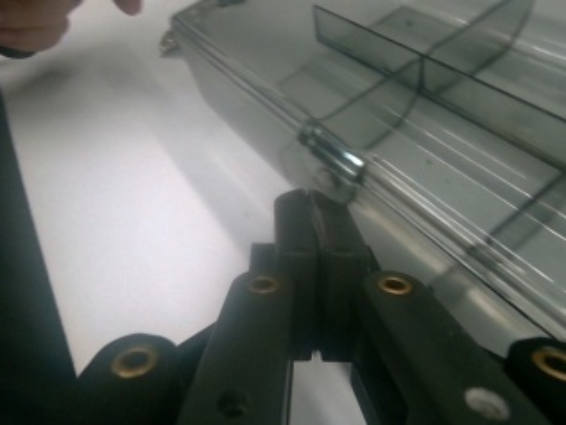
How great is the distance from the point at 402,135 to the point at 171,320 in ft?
0.345

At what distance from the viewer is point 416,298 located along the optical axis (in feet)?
0.215

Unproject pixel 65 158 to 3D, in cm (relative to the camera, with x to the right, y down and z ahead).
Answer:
(-10.2, -2.5, 17.9)

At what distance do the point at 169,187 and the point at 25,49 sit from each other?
124 mm

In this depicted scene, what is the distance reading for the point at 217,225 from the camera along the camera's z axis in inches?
5.51

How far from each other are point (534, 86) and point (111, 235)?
0.171 metres

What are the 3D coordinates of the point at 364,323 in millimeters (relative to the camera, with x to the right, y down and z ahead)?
(14, 19, 67)

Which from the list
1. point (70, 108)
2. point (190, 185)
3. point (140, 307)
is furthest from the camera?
point (70, 108)

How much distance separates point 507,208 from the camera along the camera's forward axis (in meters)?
0.122

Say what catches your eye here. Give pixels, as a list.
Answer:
- small metal latch (332, 160)

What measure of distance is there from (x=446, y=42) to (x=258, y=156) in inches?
3.96

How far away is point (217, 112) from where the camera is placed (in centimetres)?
17.1

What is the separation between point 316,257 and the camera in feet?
0.255

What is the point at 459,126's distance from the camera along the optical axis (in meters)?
0.145

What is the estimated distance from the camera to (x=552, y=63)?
155 mm

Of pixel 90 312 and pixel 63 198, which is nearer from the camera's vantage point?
pixel 90 312

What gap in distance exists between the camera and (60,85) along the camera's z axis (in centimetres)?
21.9

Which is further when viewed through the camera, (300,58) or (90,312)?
(300,58)
